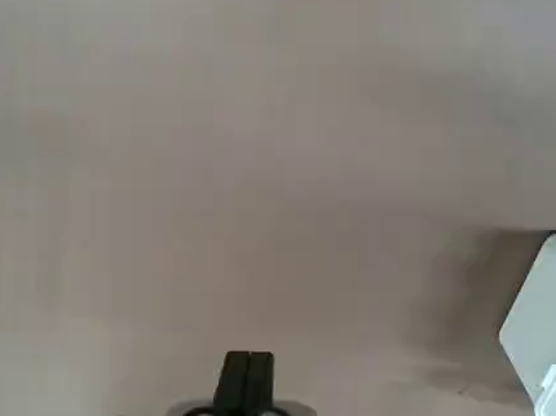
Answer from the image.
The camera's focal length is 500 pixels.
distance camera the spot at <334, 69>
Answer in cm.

~41.9 cm

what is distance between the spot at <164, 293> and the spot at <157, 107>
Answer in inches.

~7.3 in

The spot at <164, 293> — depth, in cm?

~49.8 cm

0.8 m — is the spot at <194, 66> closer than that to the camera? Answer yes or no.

Yes

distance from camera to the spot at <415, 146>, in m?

~0.443 m

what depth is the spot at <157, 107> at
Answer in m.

~0.431 m

